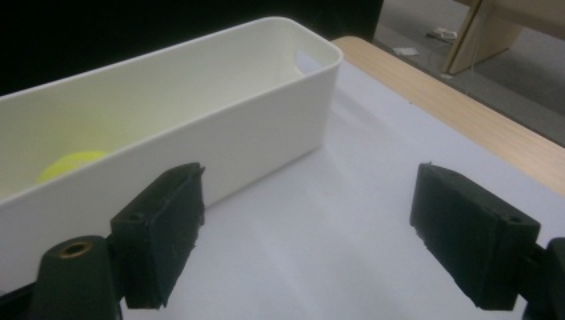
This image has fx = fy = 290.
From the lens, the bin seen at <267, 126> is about 22 cm away.
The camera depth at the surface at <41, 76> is 94 cm.
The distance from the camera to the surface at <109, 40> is 97 cm.
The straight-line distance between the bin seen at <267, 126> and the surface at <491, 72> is 185 cm.
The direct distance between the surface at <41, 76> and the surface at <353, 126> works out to 110 cm.
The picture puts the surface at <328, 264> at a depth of 21 cm.
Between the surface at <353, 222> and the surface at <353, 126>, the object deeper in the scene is the surface at <353, 126>.
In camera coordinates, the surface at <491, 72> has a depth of 158 cm.
